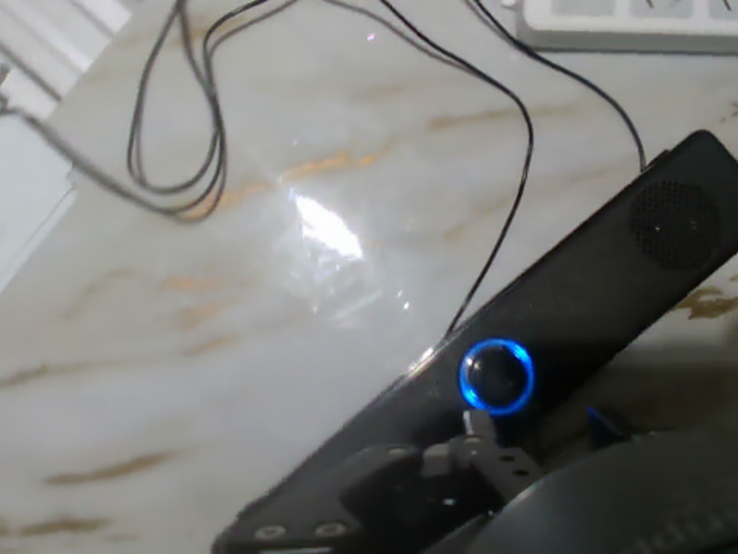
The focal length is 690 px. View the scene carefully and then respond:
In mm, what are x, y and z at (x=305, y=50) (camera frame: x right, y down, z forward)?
(-36, -128, 399)

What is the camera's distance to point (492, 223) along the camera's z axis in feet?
1.280

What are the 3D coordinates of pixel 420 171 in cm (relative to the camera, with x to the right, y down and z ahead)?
(2.9, -6.0, 39.3)

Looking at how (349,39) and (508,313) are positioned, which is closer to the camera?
(508,313)

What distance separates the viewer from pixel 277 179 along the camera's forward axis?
398mm

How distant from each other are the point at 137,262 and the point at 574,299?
239 millimetres

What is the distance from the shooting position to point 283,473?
1.284ft

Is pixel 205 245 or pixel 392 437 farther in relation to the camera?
pixel 205 245

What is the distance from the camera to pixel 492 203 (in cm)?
39.0

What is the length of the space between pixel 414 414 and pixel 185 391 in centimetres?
13.9

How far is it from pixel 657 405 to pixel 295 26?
0.296m

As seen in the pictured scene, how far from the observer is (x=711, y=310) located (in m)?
0.382

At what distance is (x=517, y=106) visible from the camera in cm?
39.1

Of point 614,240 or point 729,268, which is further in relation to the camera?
point 729,268

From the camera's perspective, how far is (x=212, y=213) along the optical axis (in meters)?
0.399

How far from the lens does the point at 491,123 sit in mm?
392

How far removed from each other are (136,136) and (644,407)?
32.4cm

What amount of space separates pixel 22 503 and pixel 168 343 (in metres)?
0.117

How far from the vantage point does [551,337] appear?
12.98 inches

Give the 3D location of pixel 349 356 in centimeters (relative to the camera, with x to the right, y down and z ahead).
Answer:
(-1.1, 4.5, 39.2)

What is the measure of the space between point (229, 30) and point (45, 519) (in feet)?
0.947
